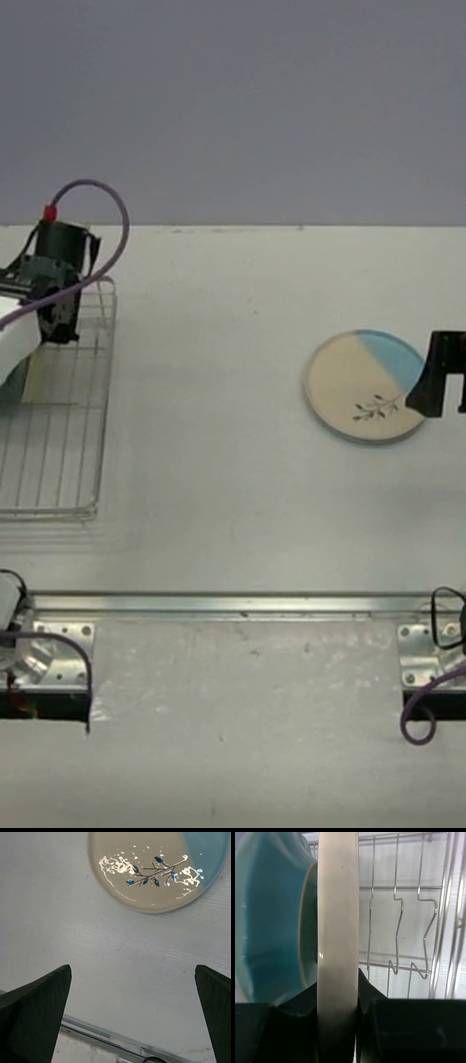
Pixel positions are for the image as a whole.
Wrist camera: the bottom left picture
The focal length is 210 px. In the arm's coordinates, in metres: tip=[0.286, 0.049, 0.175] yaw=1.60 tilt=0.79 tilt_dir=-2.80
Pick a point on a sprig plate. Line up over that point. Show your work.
Sprig plate: pixel (158, 857)
Where the gripper would land: (168, 941)
Error right in the picture ~ -0.013 m
Error up in the picture ~ 0.125 m
Picture right, in the arm's axes = (cos(yaw), sin(yaw)) = (cos(1.60), sin(1.60)) = (-0.029, 1.000)
Picture up, in the arm's axes = (-sin(yaw), cos(yaw)) = (-1.000, -0.029)
Move = error right * picture right + error up * picture up = -0.013 * (-0.029, 1.000) + 0.125 * (-1.000, -0.029) = (-0.125, -0.017) m
New position = tip + move = (0.286, 0.049) + (-0.125, -0.017) = (0.161, 0.032) m
Length of the move = sqrt((-0.125)**2 + (-0.017)**2) = 0.126 m
Lined up already (within 0.02 m)? 0.126 >= 0.02, so no
